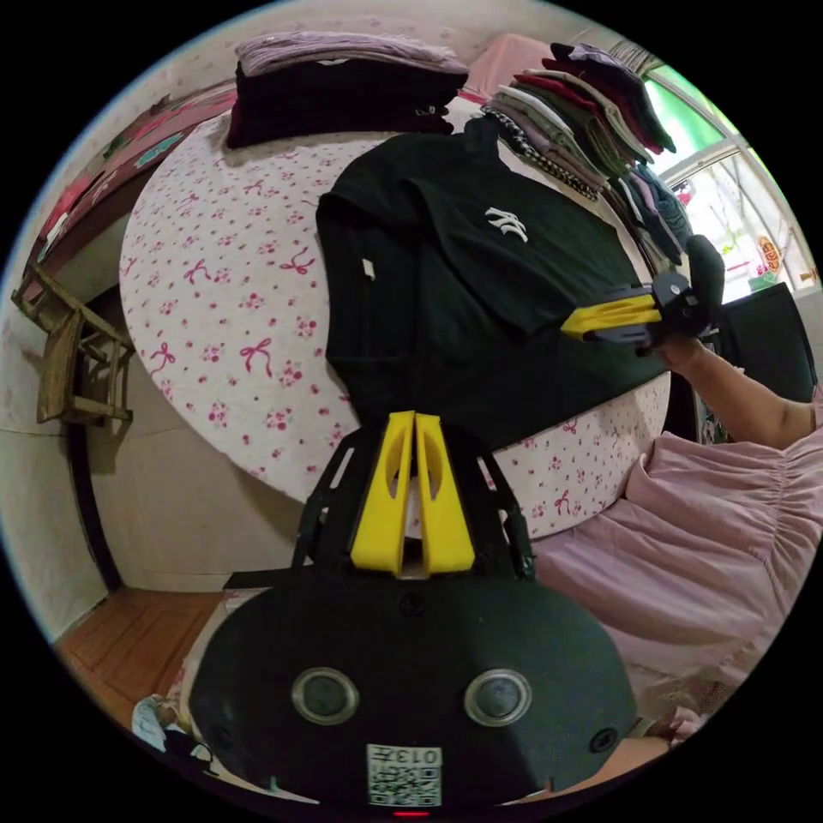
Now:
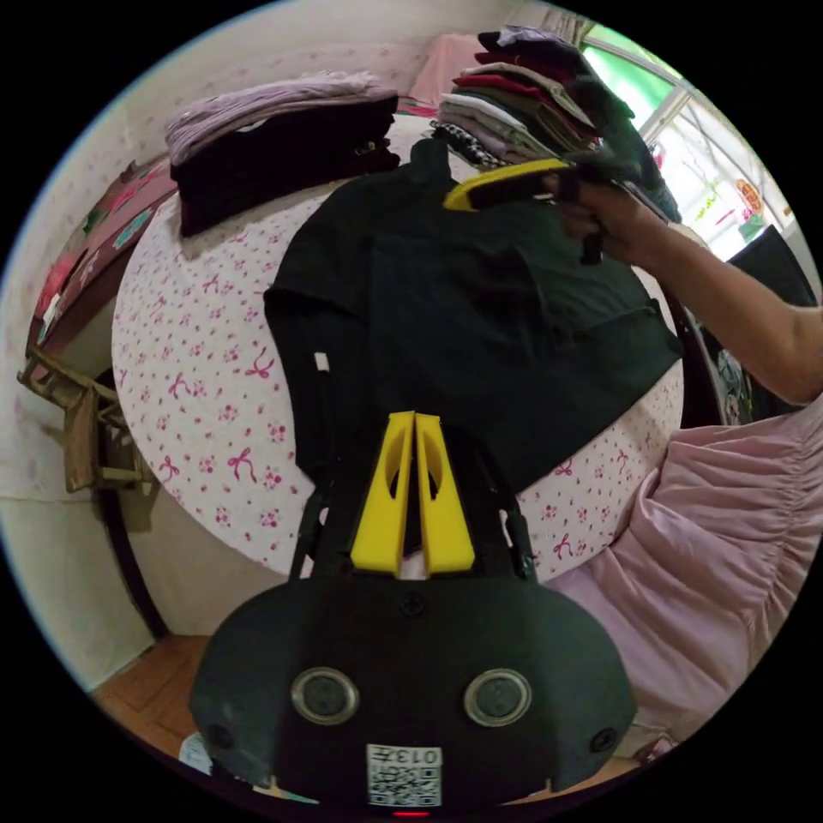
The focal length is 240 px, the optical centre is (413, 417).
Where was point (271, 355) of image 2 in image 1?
[312, 254]
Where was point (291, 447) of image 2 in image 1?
[320, 343]
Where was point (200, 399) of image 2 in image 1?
[221, 285]
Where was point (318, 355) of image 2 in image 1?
[365, 261]
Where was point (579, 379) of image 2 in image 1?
[588, 351]
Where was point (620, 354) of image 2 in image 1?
[621, 345]
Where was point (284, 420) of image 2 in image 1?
[316, 316]
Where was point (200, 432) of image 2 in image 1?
[213, 318]
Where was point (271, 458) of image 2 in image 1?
[294, 352]
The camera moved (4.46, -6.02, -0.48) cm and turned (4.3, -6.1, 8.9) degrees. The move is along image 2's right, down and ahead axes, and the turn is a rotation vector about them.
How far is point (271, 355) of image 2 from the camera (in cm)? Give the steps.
Match in image 1: (312, 254)
Lens distortion: too large to triangulate
Depth ≈ 20.6 cm
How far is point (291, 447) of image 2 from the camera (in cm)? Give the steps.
Match in image 1: (320, 343)
Lens distortion: too large to triangulate
Depth ≈ 19.4 cm
